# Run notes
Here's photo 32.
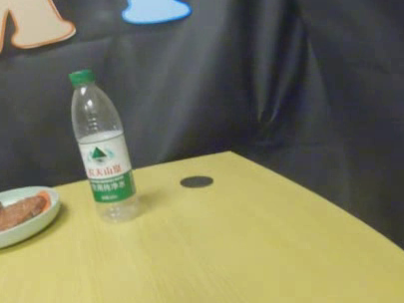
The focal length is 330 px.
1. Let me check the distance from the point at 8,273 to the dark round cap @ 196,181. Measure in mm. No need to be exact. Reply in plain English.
Close to 381 mm.
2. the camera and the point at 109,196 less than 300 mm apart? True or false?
False.
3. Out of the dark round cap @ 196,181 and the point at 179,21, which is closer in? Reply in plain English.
Should be the dark round cap @ 196,181.
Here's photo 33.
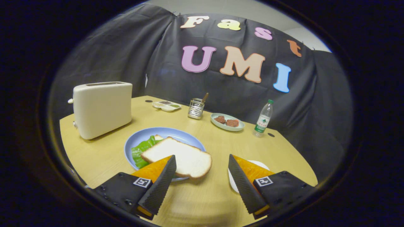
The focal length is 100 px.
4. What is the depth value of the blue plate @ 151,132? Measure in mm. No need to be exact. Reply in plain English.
Around 319 mm.
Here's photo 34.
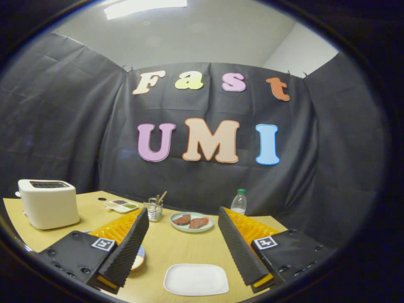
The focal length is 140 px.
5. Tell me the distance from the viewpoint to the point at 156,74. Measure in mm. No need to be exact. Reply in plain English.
1142 mm from the camera.
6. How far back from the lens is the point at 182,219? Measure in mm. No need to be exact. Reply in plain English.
Looks like 584 mm.
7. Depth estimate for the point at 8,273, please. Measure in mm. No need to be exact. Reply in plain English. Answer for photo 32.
317 mm, roughly.
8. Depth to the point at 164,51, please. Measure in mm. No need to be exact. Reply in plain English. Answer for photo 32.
I'd say 791 mm.
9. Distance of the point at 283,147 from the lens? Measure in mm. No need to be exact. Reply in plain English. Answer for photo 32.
I'd estimate 878 mm.
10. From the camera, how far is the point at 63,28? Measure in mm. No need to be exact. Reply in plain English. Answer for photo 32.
About 716 mm.
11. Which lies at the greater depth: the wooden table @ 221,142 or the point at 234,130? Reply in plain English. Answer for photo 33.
I think the point at 234,130.
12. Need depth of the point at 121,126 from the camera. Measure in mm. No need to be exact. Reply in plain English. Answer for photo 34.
About 1034 mm from the camera.
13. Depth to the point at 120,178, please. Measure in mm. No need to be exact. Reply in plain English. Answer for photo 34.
936 mm from the camera.
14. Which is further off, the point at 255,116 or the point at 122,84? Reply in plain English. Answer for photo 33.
It's the point at 255,116.
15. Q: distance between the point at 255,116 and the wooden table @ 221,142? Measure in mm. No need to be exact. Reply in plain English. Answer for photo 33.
That's roughly 577 mm.
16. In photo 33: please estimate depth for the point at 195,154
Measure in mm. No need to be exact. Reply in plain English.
Looks like 220 mm.
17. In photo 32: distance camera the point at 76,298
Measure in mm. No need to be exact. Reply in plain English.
269 mm or so.
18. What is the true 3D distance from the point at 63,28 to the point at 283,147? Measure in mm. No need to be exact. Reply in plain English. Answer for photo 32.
They're about 639 mm apart.
